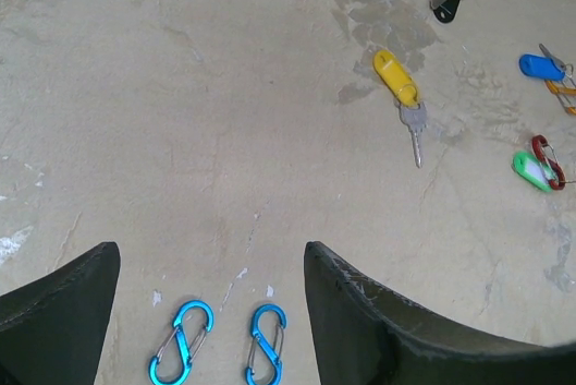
Question: Would the green tag remain out ahead of the end effector after it moves 10 cm forward?
[A] No
[B] Yes
Answer: [B] Yes

Question: How big is the sideways gap from the hand to the blue clip @ 188,351, and which way? Round it.
Answer: left 2 cm

Question: Looking at this frame, how far are the fingertips from the yellow-tagged key?
[A] 24 cm
[B] 49 cm
[C] 216 cm
[D] 103 cm
Answer: [A] 24 cm

Question: Is the target, the red clip @ 539,143, left or right of where the fingers are?
[A] right
[B] left
Answer: [A] right

Question: In the approach direction, what's the distance between the fingertips and the red clip @ 539,143?
[A] 38 cm
[B] 18 cm
Answer: [B] 18 cm

Question: Looking at the image, is the green tag situated on the gripper's left or right?
[A] right
[B] left
Answer: [A] right

Question: From the tips of the fingers, how far forward along the approach axis is the blue clip @ 188,351? Round it.
Answer: 1 cm

